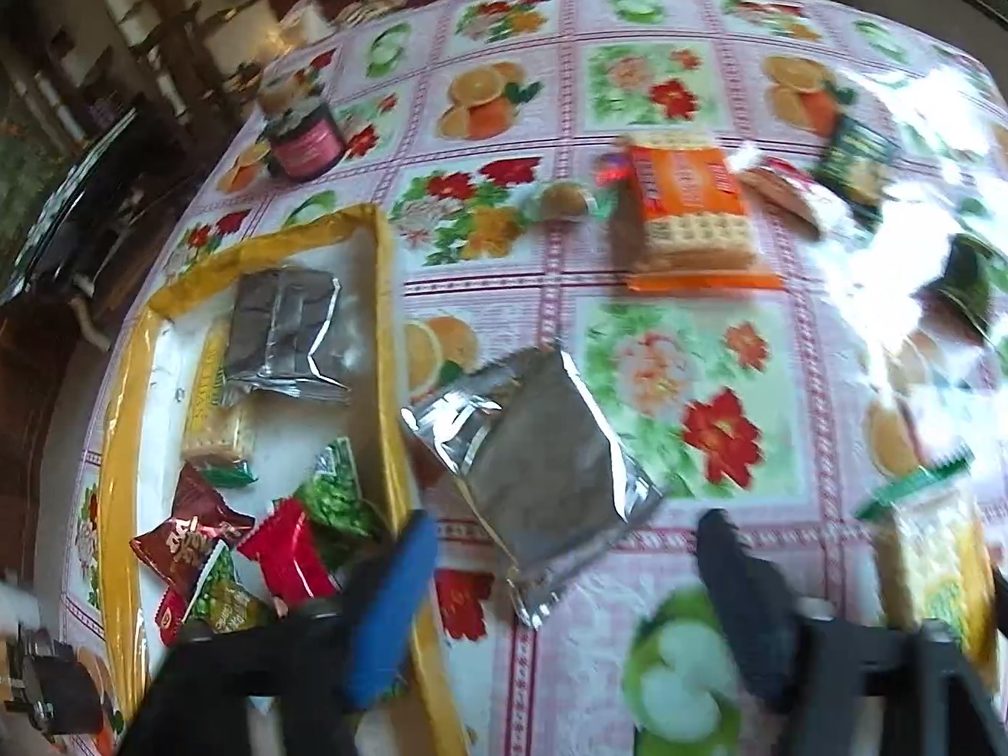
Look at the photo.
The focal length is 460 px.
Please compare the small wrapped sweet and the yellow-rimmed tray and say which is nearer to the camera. yellow-rimmed tray
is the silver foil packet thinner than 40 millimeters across no
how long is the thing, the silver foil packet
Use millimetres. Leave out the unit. 86
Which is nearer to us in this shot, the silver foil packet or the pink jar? silver foil packet
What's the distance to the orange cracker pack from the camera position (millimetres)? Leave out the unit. 199
